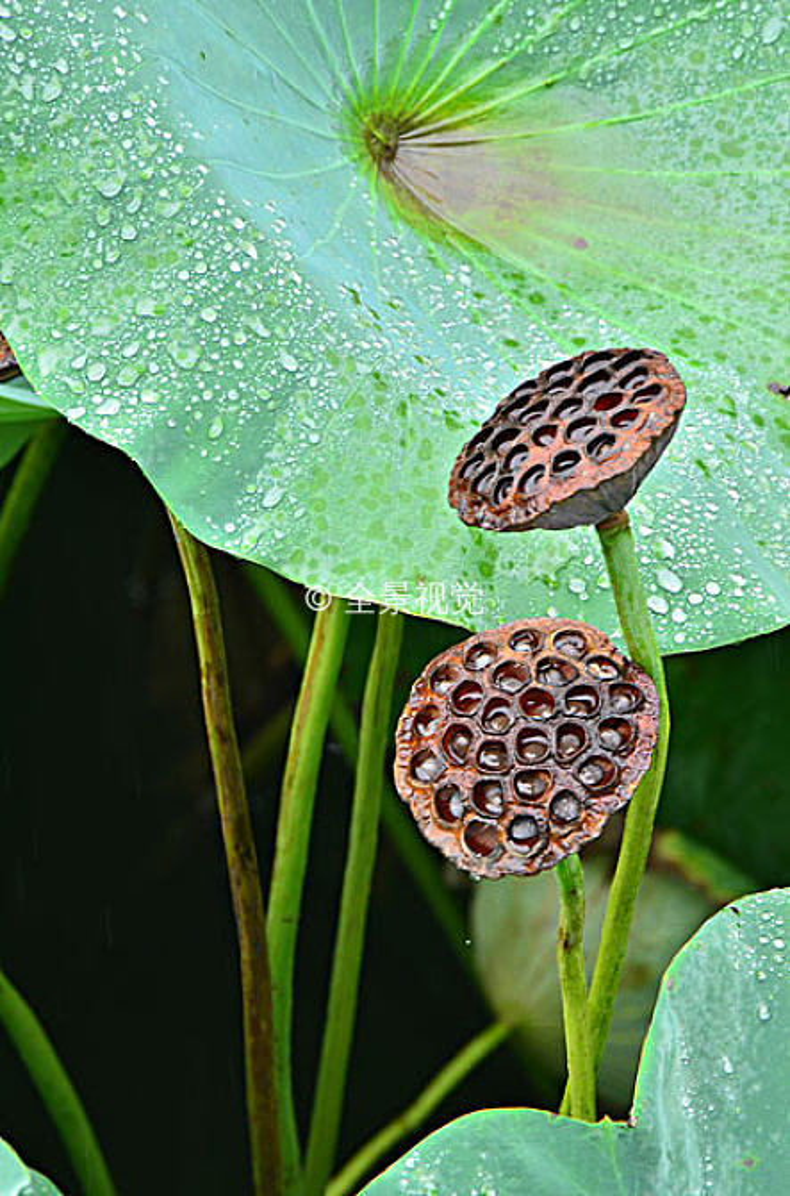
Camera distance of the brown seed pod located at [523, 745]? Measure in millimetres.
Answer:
690 mm.
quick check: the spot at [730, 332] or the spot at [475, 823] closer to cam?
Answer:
The spot at [475, 823].
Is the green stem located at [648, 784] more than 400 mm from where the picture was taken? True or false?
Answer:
True.
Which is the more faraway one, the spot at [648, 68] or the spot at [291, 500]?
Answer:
The spot at [648, 68].
